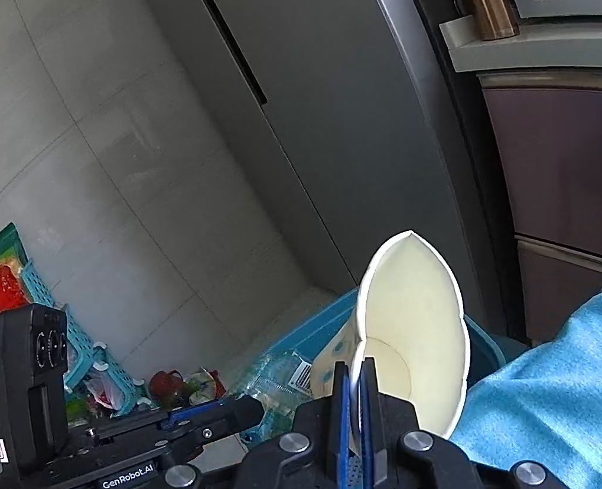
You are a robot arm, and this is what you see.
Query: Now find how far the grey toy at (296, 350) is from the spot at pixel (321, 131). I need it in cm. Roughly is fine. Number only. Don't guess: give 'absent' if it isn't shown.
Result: absent
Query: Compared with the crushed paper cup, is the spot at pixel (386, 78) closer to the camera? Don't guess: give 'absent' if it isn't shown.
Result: No.
